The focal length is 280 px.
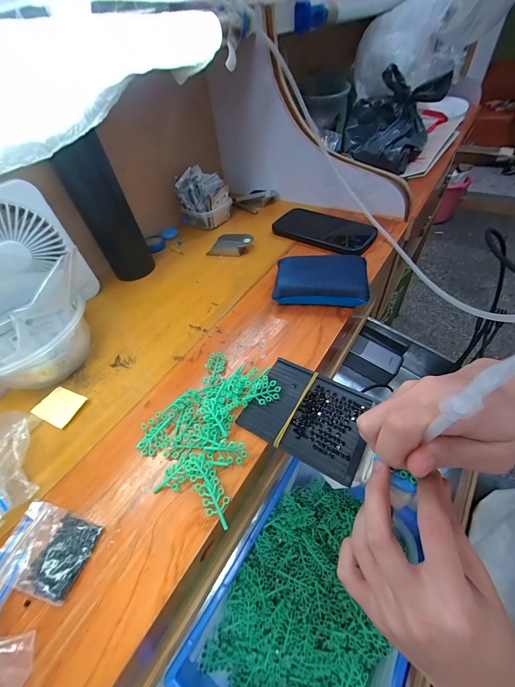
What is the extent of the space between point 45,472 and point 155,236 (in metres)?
0.387

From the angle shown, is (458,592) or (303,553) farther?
(303,553)

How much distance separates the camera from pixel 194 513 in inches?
8.48

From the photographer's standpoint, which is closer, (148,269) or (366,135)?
(148,269)

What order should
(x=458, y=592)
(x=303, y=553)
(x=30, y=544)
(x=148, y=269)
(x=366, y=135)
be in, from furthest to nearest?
(x=366, y=135) → (x=148, y=269) → (x=303, y=553) → (x=30, y=544) → (x=458, y=592)

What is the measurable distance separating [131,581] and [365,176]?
0.560 meters

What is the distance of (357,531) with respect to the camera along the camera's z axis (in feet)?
0.663

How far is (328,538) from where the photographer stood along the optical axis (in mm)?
352

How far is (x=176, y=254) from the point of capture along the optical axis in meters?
0.471

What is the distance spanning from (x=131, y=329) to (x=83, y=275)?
11.2cm

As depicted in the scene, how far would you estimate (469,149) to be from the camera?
630 millimetres

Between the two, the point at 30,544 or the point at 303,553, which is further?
the point at 303,553

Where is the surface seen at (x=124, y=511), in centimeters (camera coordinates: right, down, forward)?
(-10.6, 13.3, 22.2)

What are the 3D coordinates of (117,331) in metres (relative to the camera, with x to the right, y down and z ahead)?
(-0.184, -0.016, 0.365)

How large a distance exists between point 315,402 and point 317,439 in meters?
0.034

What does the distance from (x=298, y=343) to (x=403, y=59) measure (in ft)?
2.141

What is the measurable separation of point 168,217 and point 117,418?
15.63 inches

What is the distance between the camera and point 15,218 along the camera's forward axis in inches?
12.32

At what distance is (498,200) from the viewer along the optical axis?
193.2 cm

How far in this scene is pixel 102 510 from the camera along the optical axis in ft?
0.732

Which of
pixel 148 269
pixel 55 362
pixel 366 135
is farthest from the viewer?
pixel 366 135

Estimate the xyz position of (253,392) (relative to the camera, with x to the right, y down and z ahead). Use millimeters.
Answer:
(-4, 47, 266)

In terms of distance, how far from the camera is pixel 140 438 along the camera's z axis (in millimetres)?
262
